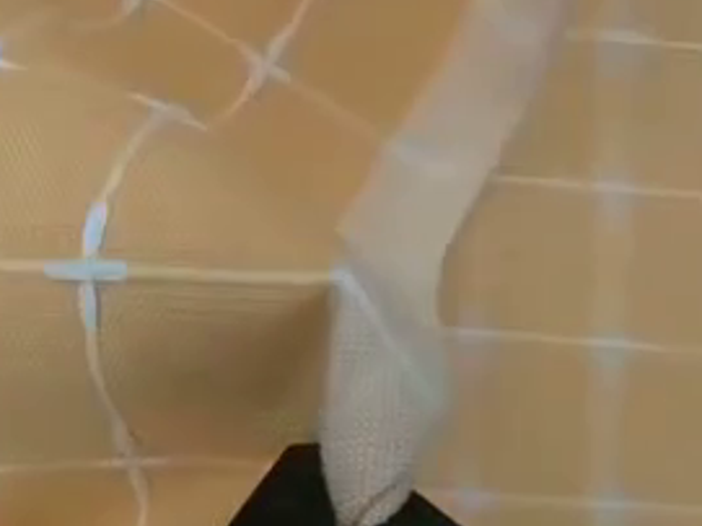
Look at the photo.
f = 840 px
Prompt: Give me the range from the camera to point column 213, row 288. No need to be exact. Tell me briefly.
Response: From the lens, point column 213, row 288 is about 13 centimeters away.

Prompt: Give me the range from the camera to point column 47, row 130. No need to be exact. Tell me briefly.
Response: From the lens, point column 47, row 130 is about 15 centimeters away.

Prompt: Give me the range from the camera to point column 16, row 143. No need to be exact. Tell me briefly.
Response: From the lens, point column 16, row 143 is about 15 centimeters away.

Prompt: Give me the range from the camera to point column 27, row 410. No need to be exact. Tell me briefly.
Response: From the lens, point column 27, row 410 is about 14 centimeters away.

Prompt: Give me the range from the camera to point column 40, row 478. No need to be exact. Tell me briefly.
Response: From the lens, point column 40, row 478 is about 15 centimeters away.

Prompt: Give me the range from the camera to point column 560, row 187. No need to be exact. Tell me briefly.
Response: From the lens, point column 560, row 187 is about 20 centimeters away.

